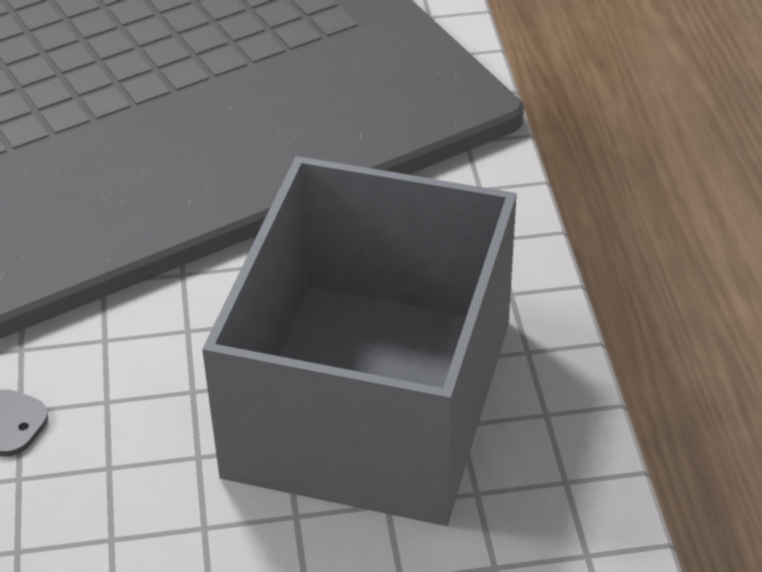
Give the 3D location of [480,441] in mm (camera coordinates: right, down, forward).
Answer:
(36, 56, 572)

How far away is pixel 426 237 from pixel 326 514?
0.11 meters

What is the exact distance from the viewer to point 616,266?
61.75 inches

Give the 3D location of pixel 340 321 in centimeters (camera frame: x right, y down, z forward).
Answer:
(-1.5, 1.4, 61.2)

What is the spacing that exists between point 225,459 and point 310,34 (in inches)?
9.76

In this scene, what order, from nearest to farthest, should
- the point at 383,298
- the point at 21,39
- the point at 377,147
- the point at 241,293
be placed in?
the point at 241,293 < the point at 383,298 < the point at 377,147 < the point at 21,39

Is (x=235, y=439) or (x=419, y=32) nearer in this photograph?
(x=235, y=439)

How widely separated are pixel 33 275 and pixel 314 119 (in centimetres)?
14.2

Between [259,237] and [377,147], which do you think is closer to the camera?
[259,237]

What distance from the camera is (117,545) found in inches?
21.33

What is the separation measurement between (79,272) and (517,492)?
0.19 meters

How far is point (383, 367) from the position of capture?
59.4 centimetres

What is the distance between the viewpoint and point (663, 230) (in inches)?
63.19

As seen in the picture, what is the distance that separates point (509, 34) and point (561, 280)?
1252 millimetres

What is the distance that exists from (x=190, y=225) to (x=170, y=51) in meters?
0.12

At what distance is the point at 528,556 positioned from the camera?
53.6cm

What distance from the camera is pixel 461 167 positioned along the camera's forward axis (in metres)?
0.68

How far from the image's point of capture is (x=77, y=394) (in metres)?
0.59

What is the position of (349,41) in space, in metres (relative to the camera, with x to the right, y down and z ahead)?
(-0.014, -0.111, 0.726)

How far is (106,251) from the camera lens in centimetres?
62.8

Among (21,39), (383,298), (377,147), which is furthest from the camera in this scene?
(21,39)

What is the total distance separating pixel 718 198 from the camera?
1638 millimetres
